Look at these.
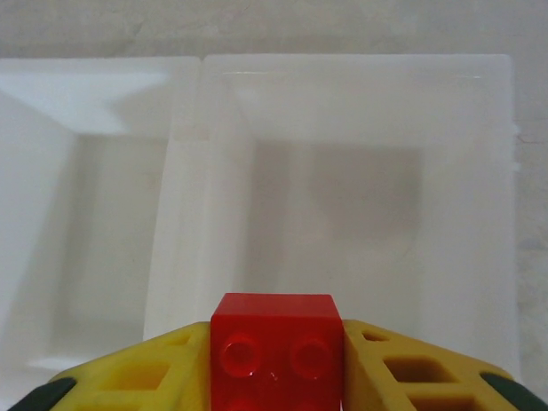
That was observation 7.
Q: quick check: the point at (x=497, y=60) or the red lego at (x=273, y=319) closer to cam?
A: The red lego at (x=273, y=319).
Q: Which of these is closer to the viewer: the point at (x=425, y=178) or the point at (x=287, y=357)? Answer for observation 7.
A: The point at (x=287, y=357).
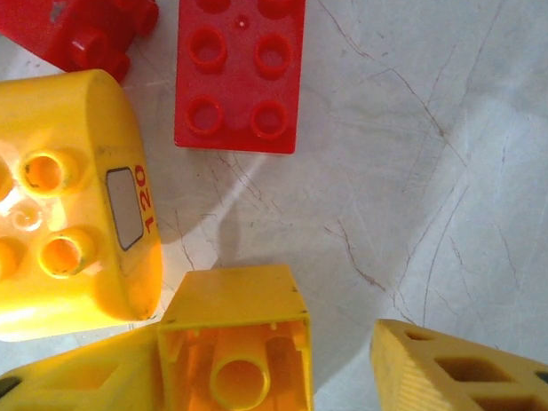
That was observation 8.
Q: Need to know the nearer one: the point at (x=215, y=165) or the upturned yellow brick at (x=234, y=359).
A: The upturned yellow brick at (x=234, y=359).
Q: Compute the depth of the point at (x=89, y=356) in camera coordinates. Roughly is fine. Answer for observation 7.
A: 211 mm.
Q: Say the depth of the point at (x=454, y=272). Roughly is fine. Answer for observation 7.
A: 192 mm.
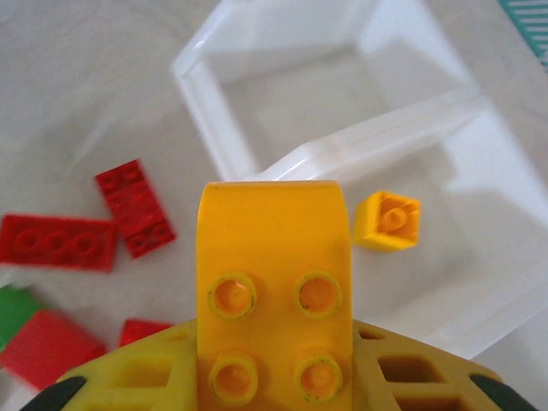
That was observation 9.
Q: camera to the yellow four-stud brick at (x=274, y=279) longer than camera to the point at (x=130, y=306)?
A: No.
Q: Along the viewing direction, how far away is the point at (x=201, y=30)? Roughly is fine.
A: 235 mm.
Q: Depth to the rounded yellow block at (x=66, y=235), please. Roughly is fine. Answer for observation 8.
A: 67 mm.
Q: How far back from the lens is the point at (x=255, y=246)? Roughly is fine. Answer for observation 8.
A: 113 mm.
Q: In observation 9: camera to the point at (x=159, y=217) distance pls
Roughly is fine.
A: 231 mm.
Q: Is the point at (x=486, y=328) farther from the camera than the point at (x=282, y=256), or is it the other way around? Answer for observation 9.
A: The point at (x=486, y=328).
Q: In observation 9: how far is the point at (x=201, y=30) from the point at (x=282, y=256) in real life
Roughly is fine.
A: 218 mm.
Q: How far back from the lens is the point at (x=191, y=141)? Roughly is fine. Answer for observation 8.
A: 89 mm.
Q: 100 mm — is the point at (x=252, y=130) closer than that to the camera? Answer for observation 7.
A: No.
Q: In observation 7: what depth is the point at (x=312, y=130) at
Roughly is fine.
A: 186 mm.
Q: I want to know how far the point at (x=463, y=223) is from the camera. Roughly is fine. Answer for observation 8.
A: 118 mm.
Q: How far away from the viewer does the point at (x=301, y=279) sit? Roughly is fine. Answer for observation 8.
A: 115 mm.
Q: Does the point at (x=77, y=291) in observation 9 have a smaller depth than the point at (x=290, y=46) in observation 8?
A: No.
